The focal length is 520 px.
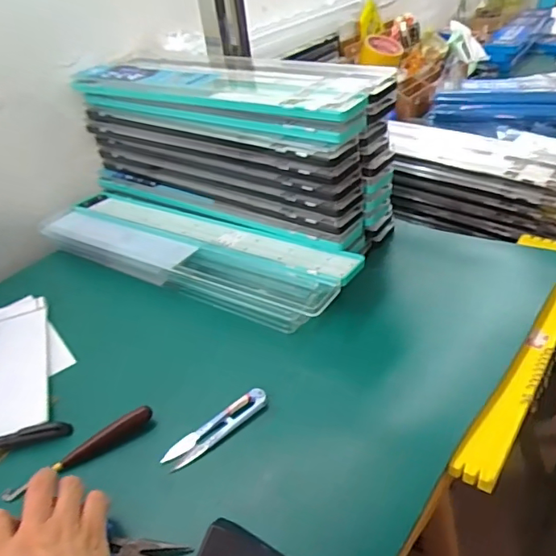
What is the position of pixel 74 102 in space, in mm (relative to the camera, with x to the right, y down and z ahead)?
(-345, -297, 886)

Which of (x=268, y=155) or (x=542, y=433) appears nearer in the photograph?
(x=268, y=155)

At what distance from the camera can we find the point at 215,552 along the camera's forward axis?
30.1cm

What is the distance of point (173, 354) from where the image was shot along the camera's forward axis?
594 mm

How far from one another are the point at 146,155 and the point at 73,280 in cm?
23.8

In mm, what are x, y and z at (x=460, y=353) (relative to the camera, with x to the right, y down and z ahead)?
(259, 107, 742)

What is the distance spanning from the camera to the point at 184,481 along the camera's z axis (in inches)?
16.78

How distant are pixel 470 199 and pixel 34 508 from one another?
619 millimetres

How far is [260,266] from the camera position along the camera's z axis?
0.605 m

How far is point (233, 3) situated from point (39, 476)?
64.1cm

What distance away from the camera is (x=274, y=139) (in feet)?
1.926

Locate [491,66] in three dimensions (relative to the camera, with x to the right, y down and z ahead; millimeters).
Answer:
(589, -584, 1442)

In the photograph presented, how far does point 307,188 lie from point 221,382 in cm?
24.4

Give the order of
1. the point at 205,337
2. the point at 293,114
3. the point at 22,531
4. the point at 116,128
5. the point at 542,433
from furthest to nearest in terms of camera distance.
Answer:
the point at 542,433, the point at 116,128, the point at 205,337, the point at 293,114, the point at 22,531

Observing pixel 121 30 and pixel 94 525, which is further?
pixel 121 30

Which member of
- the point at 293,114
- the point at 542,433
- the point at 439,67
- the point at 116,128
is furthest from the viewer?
the point at 439,67

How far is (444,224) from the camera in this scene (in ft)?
2.485

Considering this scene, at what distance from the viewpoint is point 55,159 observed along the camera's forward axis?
2.669ft

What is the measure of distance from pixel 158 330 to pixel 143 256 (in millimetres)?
117

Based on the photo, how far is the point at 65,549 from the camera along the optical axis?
330 millimetres

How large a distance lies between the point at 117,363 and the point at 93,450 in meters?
0.122

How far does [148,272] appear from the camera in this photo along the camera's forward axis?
651 millimetres

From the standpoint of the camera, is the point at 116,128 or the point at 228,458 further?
the point at 116,128
